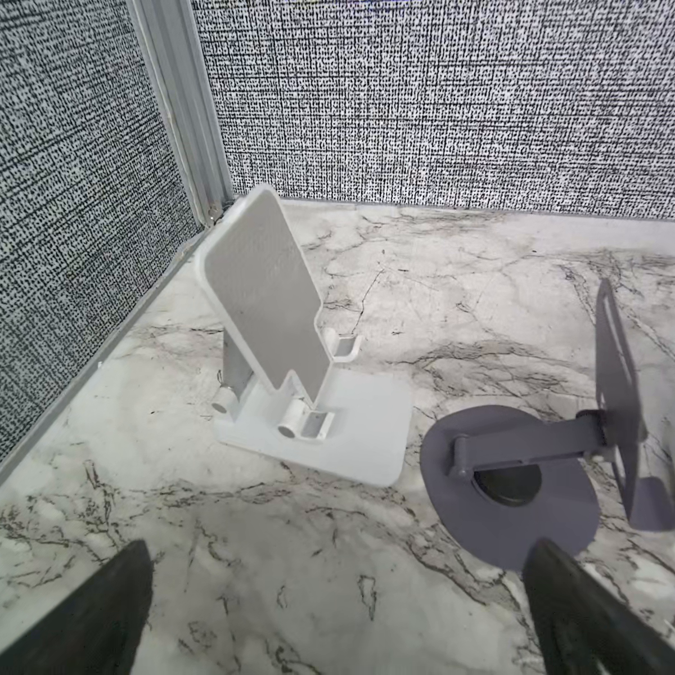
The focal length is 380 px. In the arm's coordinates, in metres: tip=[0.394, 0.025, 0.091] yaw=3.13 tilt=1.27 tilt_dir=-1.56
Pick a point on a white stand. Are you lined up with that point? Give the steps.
White stand: at (320, 415)
Going straight down, the gripper lands at: (341, 645)
Gap right in the image ≈ -0.007 m
Gap up in the image ≈ 0.080 m
Image right, in the arm's axes = (cos(yaw), sin(yaw)) = (cos(3.13), sin(3.13)) = (-1.000, 0.012)
Image up, in the arm's axes = (-sin(yaw), cos(yaw)) = (-0.012, -1.000)
Move = gap right · image right + gap up · image up = -0.007 · (-1.000, 0.012) + 0.080 · (-0.012, -1.000) = (0.006, -0.080) m
New position = tip + move = (0.394, 0.025) + (0.006, -0.080) = (0.400, -0.055) m
Distance to move = √(0.006² + (-0.080)²) = 0.080 m
Lined up (within 0.02 m)? 0.080 ≥ 0.02, so no
